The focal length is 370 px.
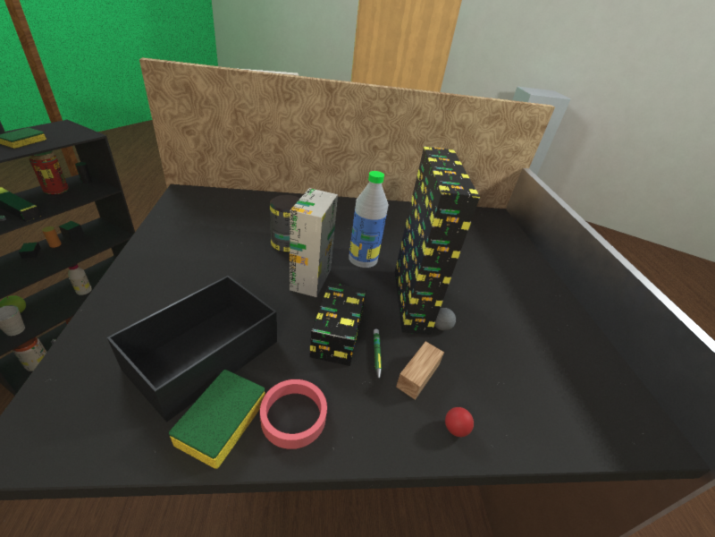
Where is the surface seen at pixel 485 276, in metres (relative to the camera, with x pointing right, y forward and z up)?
(0.298, 0.853, -0.018)

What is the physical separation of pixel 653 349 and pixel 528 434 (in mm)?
294

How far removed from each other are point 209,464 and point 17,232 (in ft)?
7.529

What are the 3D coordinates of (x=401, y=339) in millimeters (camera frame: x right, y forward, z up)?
(80, 667, -129)

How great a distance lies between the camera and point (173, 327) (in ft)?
1.942

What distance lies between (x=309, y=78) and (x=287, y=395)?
0.728 meters

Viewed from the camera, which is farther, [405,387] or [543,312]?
[543,312]

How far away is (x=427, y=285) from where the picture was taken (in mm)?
609

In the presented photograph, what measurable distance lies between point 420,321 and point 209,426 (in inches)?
14.76

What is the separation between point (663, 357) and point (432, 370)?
1.314ft

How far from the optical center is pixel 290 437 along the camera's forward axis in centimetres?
47.9

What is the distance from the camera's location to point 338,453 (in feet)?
1.620

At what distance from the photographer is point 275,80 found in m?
0.876

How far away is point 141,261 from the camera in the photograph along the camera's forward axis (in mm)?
749

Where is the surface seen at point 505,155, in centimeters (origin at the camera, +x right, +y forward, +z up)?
(41.8, 103.6, 31.9)

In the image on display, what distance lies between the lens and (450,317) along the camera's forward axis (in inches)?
26.46

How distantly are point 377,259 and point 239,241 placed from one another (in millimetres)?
320

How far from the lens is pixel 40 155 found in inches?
45.91

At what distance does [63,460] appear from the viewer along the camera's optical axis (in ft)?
1.469

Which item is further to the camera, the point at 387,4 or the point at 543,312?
the point at 387,4

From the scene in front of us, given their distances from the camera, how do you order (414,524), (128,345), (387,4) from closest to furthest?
(128,345)
(414,524)
(387,4)

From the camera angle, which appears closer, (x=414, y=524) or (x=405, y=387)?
(x=405, y=387)

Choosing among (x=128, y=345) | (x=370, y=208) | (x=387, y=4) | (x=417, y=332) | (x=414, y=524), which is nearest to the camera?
(x=128, y=345)
